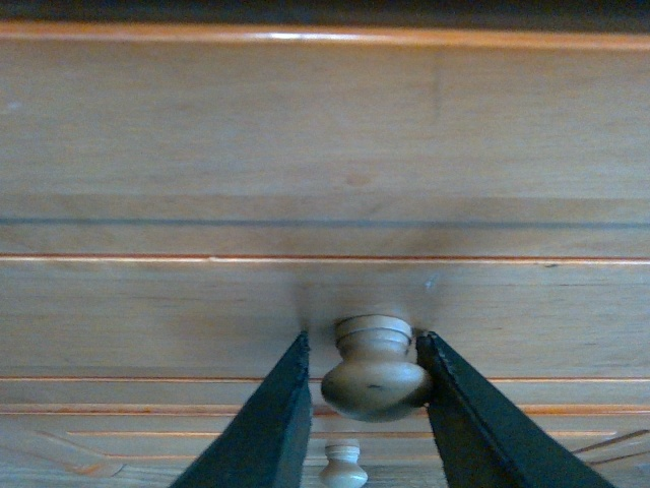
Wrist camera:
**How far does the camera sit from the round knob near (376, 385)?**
The z-distance from the camera to the round knob near (376, 385) is 8.1 cm.

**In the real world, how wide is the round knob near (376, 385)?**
Width-wise, the round knob near (376, 385) comes in at 1.9 cm.

